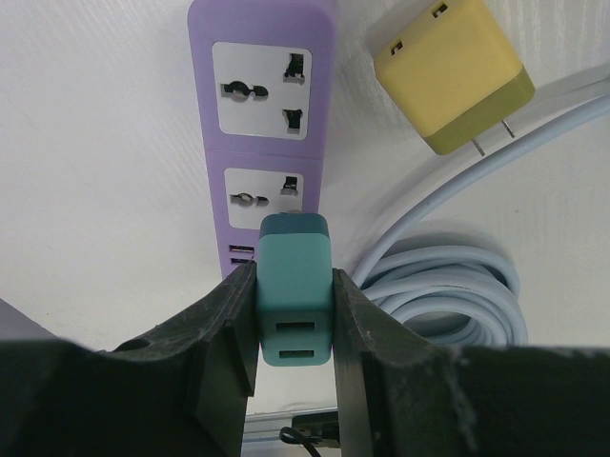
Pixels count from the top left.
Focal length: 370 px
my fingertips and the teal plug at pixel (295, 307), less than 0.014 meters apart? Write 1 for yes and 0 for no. 0
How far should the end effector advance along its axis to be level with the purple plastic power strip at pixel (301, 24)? 1.8 inches
